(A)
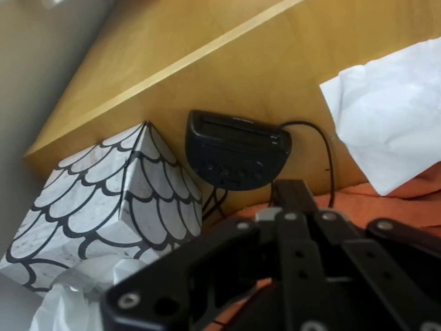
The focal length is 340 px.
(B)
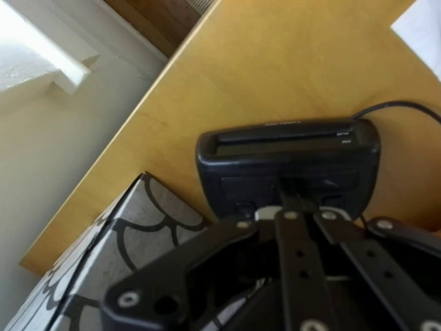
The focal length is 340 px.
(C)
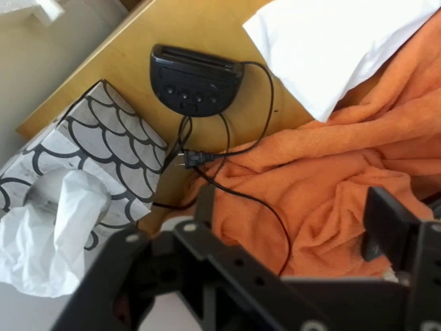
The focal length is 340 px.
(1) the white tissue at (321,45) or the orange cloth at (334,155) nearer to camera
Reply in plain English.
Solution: The white tissue is nearer.
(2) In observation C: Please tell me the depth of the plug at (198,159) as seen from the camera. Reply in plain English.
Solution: About 42.5 cm.
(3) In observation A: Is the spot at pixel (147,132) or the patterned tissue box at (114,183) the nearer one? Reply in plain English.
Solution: The patterned tissue box at (114,183) sits closer.
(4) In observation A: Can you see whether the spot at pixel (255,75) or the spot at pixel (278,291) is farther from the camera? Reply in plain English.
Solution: It would be the spot at pixel (255,75).
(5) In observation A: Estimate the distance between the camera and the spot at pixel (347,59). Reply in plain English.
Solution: Roughly 29.2 cm from the viewpoint.
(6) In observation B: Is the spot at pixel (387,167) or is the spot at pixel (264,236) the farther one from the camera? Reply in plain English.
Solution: It's the spot at pixel (387,167).
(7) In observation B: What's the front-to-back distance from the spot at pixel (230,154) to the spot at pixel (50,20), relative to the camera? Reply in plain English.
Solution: The spot at pixel (50,20) is farther by 31.6 cm.
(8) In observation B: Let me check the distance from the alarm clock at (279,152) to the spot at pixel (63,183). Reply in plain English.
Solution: 30.1 cm
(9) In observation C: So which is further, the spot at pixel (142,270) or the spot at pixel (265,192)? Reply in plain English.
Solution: Farther: the spot at pixel (265,192)
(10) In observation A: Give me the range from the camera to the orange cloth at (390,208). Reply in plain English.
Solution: The depth is 34.9 cm.
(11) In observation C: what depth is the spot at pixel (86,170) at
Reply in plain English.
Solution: Roughly 29.3 cm from the viewpoint.
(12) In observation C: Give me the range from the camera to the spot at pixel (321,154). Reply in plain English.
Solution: 38.5 cm.
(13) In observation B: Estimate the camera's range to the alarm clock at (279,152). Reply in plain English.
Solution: The camera is 17.3 cm from the alarm clock at (279,152).
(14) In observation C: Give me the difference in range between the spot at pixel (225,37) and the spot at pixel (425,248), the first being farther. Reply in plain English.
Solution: By about 26.2 cm.
